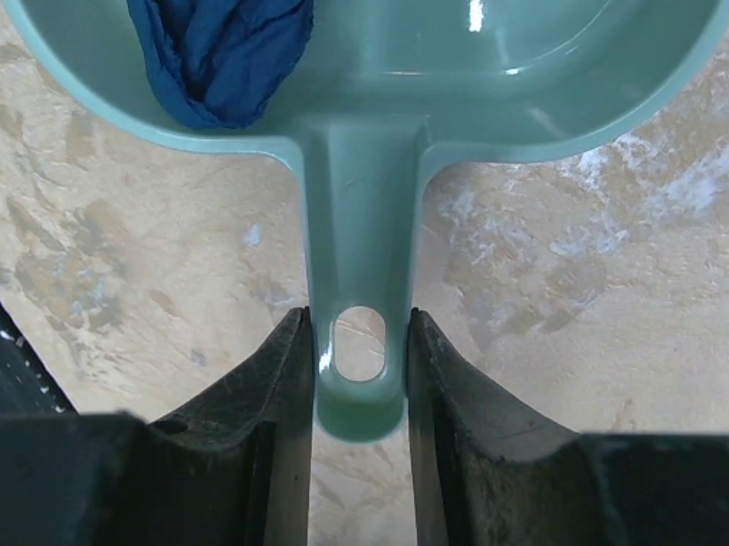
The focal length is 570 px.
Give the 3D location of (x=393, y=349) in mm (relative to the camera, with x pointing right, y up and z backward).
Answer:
(7, -20, -145)

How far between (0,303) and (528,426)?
0.215 m

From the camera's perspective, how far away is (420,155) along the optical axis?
117 mm

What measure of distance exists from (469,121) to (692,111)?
63 mm

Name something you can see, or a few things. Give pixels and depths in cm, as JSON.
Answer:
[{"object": "dustpan", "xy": [544, 30], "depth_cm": 12.7}]

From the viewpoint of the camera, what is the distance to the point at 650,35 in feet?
0.371

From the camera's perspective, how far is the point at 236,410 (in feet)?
0.275

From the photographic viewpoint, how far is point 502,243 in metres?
0.173

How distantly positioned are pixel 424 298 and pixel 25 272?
144 millimetres

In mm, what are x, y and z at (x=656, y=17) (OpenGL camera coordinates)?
(60, 52, -113)

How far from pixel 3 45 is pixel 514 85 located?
13.4cm

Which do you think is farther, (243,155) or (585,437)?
(243,155)

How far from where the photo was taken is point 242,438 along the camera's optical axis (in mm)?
68

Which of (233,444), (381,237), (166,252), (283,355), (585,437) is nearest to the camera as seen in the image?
(585,437)

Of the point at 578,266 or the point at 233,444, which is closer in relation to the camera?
the point at 233,444

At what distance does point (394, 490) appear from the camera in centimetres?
27.5

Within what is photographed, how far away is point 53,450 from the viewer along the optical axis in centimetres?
3.4

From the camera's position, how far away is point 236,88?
10.8 centimetres
